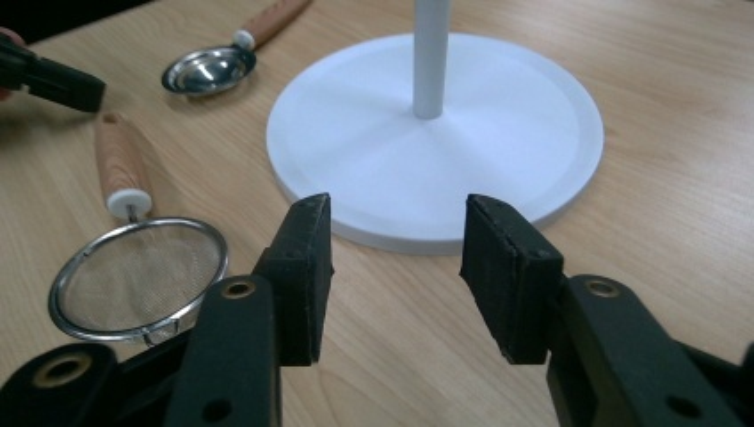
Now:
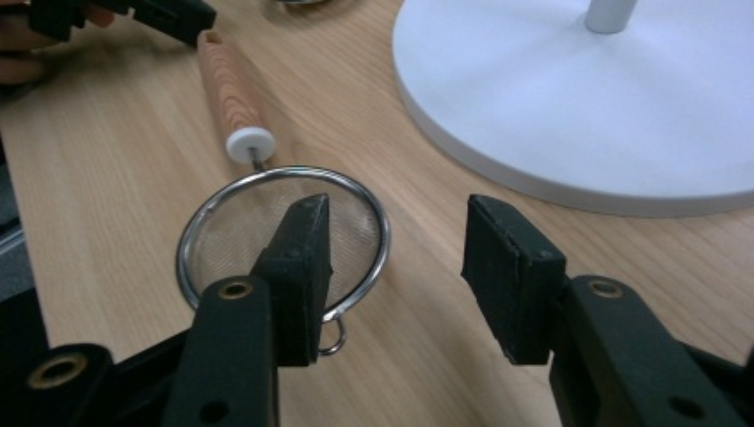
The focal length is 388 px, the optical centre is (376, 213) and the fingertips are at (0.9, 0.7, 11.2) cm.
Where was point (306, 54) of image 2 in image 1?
[200, 136]
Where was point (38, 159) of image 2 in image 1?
out of view
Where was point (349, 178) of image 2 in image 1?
[208, 225]
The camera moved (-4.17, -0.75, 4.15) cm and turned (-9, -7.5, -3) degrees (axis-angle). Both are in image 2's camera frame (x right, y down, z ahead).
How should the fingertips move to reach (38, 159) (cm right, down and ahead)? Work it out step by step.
Same point in image 1: out of view, so can't triangulate
Depth ≈ 21.0 cm
Right of the camera ≈ -18.5 cm
Down from the camera ≈ -3.0 cm
Offset = (right, down, depth) - fingertips = (-18.5, -3.0, 21.0) - (0.9, 0.7, 11.2) = (-19.4, -3.7, 9.8) cm
Between the fingers? no
